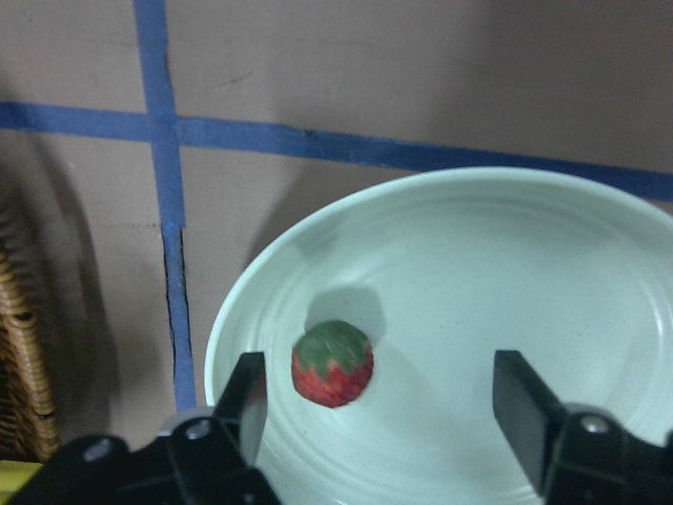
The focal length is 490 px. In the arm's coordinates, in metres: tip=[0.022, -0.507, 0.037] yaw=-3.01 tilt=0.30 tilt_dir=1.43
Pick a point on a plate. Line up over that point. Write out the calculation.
Plate: pixel (454, 265)
Where the gripper would land: (383, 311)
Offset right in the picture: about 0.024 m
Offset up in the picture: about 0.022 m
Picture right, in the arm's axes = (cos(yaw), sin(yaw)) = (cos(-3.01), sin(-3.01)) = (-0.991, -0.131)
Picture up, in the arm's axes = (-sin(yaw), cos(yaw)) = (0.131, -0.991)
Move = offset right * picture right + offset up * picture up = 0.024 * (-0.991, -0.131) + 0.022 * (0.131, -0.991) = (-0.021, -0.025) m
New position = tip + move = (0.022, -0.507) + (-0.021, -0.025) = (0.001, -0.532) m
Distance to move = sqrt((-0.021)^2 + (-0.025)^2) = 0.033 m
Lined up to begin with (within 0.02 m)? 0.033 >= 0.02, so no
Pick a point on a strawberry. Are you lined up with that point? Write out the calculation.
Strawberry: pixel (332, 358)
Where the gripper would land: (383, 311)
Offset right in the picture: about -0.018 m
Offset up in the picture: about -0.005 m
Picture right, in the arm's axes = (cos(yaw), sin(yaw)) = (cos(-3.01), sin(-3.01)) = (-0.991, -0.131)
Picture up, in the arm's axes = (-sin(yaw), cos(yaw)) = (0.131, -0.991)
Move = offset right * picture right + offset up * picture up = -0.018 * (-0.991, -0.131) + (-0.005) * (0.131, -0.991) = (0.017, 0.007) m
New position = tip + move = (0.022, -0.507) + (0.017, 0.007) = (0.039, -0.500) m
Distance to move = sqrt(0.017^2 + 0.007^2) = 0.018 m
Lined up (within 0.02 m)? 0.018 < 0.02, so yes
